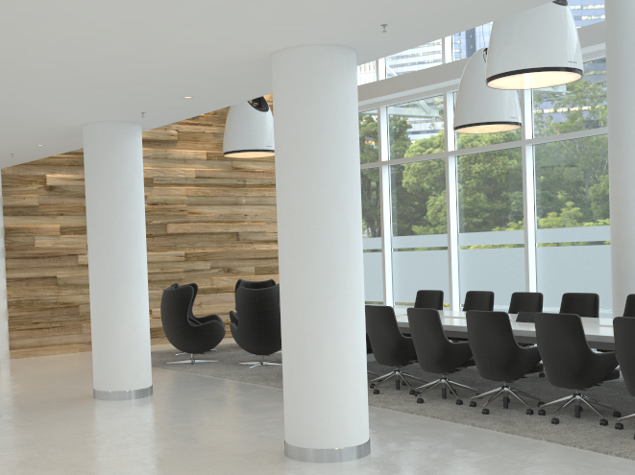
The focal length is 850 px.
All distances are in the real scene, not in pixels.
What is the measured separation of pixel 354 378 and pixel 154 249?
371 inches

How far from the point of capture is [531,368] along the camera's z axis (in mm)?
7924

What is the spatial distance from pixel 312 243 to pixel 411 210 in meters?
9.43

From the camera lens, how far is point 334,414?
6.30 metres

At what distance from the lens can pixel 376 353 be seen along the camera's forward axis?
30.5 ft

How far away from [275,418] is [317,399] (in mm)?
1839

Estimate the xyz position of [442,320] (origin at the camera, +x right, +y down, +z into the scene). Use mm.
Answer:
(1410, 948, 9657)

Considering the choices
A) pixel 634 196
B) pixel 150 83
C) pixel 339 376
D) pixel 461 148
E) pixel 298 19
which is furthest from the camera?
pixel 461 148

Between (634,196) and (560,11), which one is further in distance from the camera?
(634,196)

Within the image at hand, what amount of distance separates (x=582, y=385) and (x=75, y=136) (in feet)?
21.7

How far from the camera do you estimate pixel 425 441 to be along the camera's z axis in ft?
22.6

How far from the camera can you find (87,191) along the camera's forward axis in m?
9.48

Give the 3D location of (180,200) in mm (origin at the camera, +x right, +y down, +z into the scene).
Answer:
(-2507, -680, 15503)

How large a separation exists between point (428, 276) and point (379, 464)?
9.27 meters

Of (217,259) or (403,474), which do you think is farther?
(217,259)

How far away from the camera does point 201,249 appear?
15.7m

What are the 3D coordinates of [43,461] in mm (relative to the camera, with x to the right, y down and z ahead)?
(-2161, 1767, 6577)

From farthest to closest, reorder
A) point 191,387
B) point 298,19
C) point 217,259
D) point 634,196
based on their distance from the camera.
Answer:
point 217,259
point 634,196
point 191,387
point 298,19

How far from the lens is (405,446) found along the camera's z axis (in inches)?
265

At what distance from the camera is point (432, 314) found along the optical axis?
841 centimetres

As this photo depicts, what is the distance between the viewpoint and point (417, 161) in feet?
50.7

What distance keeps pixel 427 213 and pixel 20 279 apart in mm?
7071
